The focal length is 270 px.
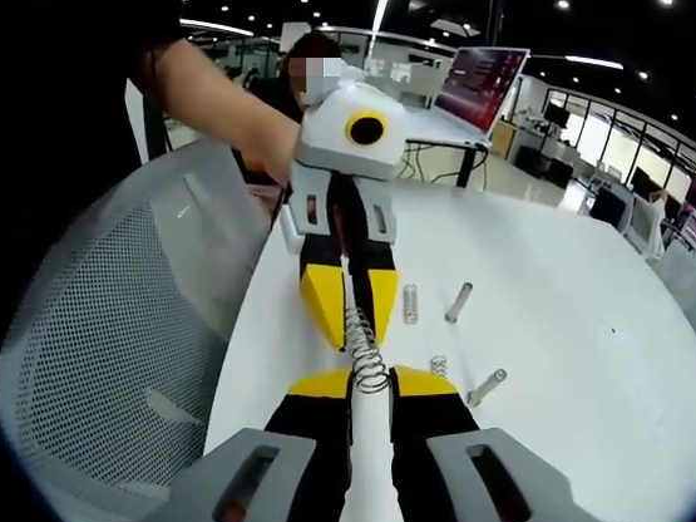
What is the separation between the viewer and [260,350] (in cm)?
24.7

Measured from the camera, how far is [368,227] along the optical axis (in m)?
0.185

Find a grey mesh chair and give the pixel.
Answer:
(114, 334)

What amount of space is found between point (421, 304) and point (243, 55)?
6.004 m

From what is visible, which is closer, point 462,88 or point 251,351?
point 251,351

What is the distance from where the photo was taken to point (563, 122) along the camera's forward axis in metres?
3.040

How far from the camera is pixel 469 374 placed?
0.241m

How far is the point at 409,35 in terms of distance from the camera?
3878mm

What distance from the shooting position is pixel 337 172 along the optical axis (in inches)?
7.68

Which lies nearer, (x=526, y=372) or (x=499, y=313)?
(x=526, y=372)

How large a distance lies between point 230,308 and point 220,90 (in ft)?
0.842

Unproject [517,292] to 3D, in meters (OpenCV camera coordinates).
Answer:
(0.257, 0.051, 0.345)

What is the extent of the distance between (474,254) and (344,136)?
13.28 inches

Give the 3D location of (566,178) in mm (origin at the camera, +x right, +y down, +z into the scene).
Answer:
(4094, -1533, 3583)

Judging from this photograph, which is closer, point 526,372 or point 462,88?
point 526,372

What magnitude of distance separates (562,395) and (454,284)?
21.9 cm

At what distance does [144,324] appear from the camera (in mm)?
180

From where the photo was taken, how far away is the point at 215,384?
0.234 m
